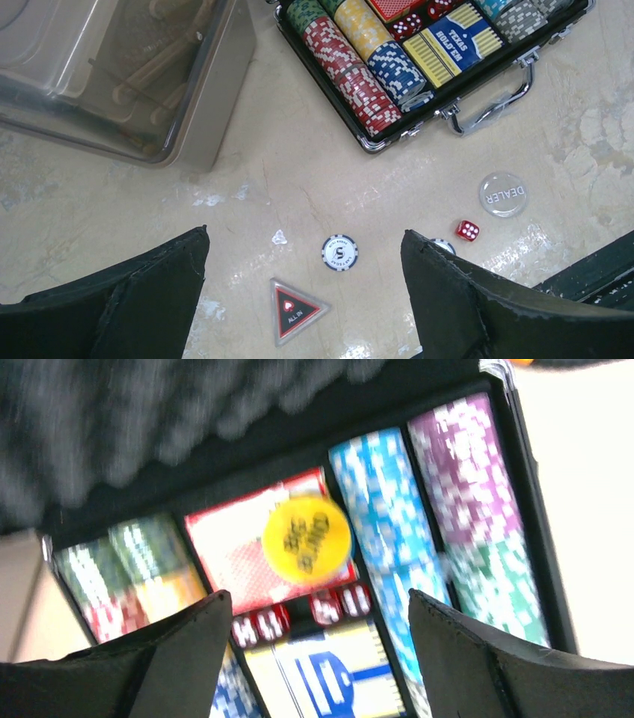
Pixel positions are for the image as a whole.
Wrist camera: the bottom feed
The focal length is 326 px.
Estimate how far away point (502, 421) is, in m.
0.156
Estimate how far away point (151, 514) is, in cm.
18.8
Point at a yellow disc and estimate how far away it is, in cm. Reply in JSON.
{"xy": [307, 539], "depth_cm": 18.0}
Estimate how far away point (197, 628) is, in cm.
10.7
